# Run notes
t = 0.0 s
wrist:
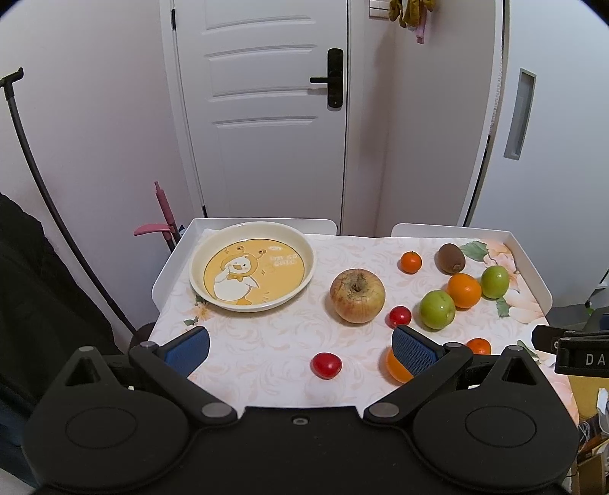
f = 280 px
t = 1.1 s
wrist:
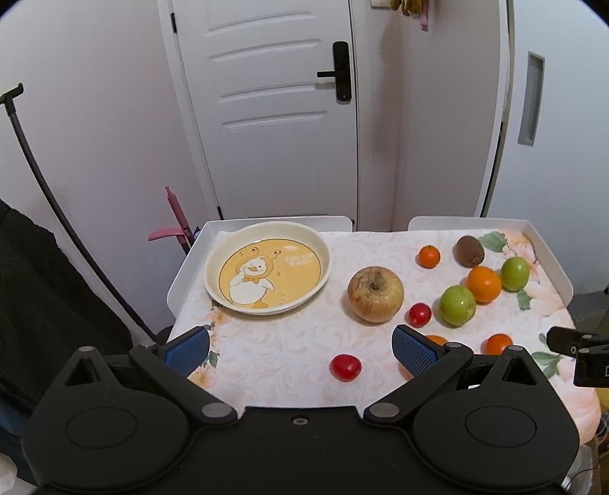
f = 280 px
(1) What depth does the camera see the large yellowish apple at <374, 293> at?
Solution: 0.332 m.
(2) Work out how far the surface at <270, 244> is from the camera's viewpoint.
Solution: 0.493 m.
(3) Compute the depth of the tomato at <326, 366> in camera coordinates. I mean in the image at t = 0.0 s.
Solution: 0.308 m.
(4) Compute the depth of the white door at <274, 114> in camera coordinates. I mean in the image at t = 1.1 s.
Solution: 1.141 m.
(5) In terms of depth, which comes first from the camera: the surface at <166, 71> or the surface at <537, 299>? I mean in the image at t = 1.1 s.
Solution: The surface at <537, 299>.
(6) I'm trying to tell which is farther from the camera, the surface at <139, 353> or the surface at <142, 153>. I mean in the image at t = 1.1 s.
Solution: The surface at <142, 153>.
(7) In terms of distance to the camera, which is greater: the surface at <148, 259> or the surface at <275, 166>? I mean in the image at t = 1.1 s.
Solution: The surface at <275, 166>.
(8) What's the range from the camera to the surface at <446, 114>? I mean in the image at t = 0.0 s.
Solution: 0.555 m.
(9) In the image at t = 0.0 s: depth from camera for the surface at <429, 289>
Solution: 0.419 m.
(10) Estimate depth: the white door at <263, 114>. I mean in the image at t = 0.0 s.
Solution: 1.144 m.
